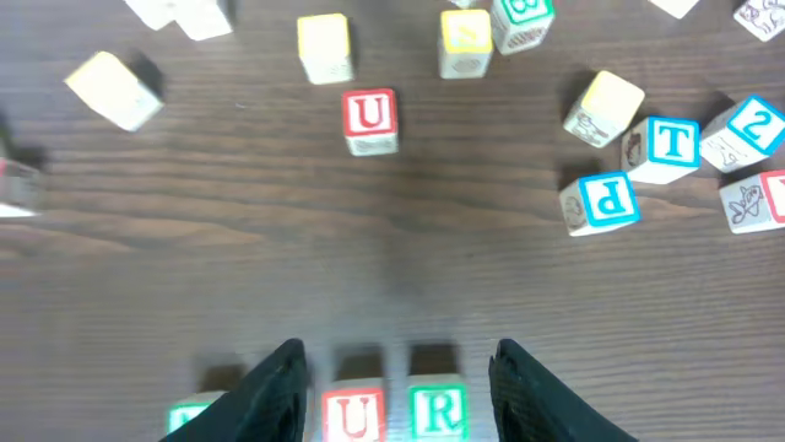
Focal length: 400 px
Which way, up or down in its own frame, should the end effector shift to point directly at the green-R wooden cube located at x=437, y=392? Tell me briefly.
The gripper should go down.

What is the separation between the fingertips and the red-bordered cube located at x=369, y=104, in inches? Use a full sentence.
Measured from the fingertips, the red-bordered cube located at x=369, y=104 is 7.0 in away.

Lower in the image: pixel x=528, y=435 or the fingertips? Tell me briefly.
Pixel x=528, y=435 is lower in the image.

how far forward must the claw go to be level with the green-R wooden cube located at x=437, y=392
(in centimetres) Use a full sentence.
The forward distance from the fingertips along the gripper's pointing direction to the green-R wooden cube located at x=437, y=392 is 7.5 cm.

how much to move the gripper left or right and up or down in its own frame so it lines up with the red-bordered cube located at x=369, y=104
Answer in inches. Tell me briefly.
You'd move 0.6 in to the left and 1.2 in up.

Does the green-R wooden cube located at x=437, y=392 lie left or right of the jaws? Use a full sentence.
Relative to my fingers, the green-R wooden cube located at x=437, y=392 is on my right.

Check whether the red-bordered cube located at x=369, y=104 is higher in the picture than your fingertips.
Yes.

